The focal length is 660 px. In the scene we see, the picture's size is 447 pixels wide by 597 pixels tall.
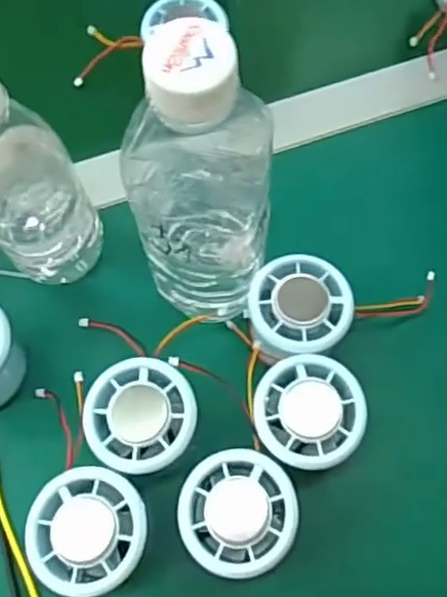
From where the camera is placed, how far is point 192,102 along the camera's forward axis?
0.21 meters

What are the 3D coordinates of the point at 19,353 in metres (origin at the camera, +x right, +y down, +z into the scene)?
(-0.124, 0.033, 0.404)

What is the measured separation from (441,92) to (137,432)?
1.045 ft

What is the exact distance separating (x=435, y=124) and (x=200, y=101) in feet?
1.04

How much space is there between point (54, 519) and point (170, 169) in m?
0.18

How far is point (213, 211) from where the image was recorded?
0.29m

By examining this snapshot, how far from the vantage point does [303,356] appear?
35.1 centimetres

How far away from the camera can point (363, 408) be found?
1.122 feet

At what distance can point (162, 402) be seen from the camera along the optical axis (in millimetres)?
344

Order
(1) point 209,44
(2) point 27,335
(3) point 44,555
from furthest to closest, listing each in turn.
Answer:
(2) point 27,335 > (3) point 44,555 > (1) point 209,44

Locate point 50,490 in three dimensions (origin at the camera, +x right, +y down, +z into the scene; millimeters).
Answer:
(-85, 94, 333)

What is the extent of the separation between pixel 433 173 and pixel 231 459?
0.28 m

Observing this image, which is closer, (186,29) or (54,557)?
(186,29)

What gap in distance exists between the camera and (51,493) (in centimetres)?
33.1

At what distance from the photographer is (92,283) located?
0.43m

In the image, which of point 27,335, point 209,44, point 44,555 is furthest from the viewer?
point 27,335

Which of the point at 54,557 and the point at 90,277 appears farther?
the point at 90,277

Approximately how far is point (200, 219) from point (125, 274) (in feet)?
0.52

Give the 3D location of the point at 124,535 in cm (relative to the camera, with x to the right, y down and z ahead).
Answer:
(-4.7, 11.3, 32.6)

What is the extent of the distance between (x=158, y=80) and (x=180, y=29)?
2.1 centimetres

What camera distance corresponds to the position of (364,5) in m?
1.27

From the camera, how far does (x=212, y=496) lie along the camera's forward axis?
330 mm
